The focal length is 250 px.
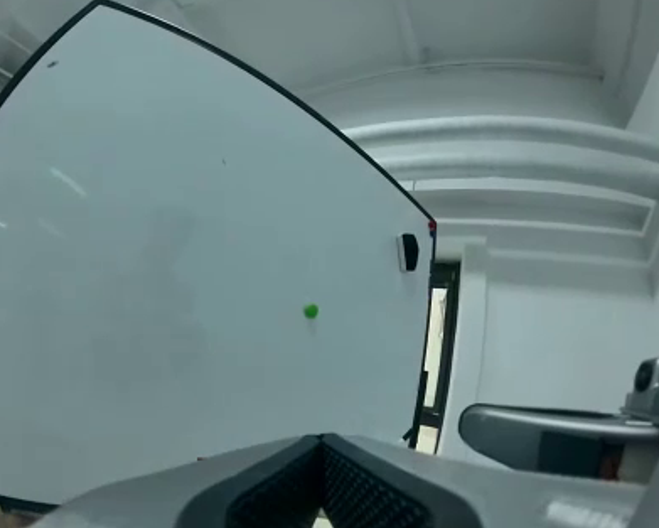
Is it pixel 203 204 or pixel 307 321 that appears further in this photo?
pixel 307 321

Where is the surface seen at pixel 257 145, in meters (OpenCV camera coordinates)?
(-0.147, -0.250, 0.506)

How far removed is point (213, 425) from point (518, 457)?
1.418 feet

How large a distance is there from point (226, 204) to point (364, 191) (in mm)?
411

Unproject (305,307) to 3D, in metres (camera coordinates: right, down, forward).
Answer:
(-0.049, 0.092, 0.524)

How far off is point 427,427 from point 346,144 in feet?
4.697

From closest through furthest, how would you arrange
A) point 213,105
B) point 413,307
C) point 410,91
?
point 213,105
point 413,307
point 410,91

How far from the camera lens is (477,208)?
49.42 inches

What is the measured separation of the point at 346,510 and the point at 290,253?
0.472 m

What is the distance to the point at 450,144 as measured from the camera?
3.491 feet

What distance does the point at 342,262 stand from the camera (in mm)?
618

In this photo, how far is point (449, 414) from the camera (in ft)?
3.189

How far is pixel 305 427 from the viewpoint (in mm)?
470

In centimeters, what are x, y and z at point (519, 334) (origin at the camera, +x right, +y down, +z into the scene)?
(87.2, 29.3, 98.7)

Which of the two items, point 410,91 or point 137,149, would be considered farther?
point 410,91

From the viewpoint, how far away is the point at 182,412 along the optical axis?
0.323m

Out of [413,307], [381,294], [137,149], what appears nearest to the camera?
[137,149]

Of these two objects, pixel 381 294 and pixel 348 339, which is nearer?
pixel 348 339

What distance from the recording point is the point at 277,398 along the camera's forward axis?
17.35 inches

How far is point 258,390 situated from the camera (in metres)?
0.419

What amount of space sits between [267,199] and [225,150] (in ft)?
0.413

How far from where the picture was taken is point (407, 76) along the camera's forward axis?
171.4 cm

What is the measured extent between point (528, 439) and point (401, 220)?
794 mm
